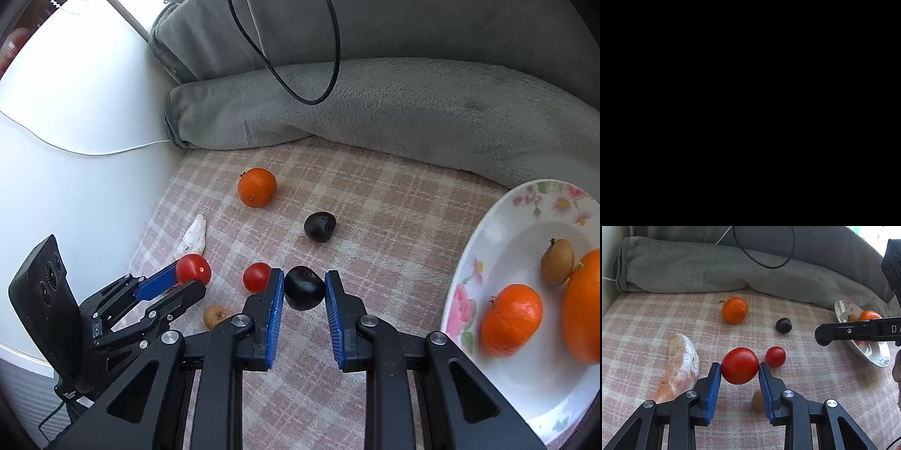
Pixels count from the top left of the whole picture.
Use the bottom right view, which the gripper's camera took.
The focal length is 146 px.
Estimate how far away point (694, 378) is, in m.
0.13
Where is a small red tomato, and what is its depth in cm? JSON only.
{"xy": [775, 356], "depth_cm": 15.8}
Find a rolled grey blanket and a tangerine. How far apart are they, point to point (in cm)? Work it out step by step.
Rolled grey blanket: at (718, 271), depth ≈ 22.4 cm
Tangerine: at (735, 309), depth ≈ 18.6 cm
Difference across the image ≈ 7.5 cm
Depth difference = 22.4 - 18.6 = 3.8 cm
Distance = √(difference across the image² + depth difference²) = √(7.5² + 3.8²) = 8.4 cm
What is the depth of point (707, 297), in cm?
23.2
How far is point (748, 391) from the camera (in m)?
0.14
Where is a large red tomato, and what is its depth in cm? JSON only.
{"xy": [740, 365], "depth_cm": 11.0}
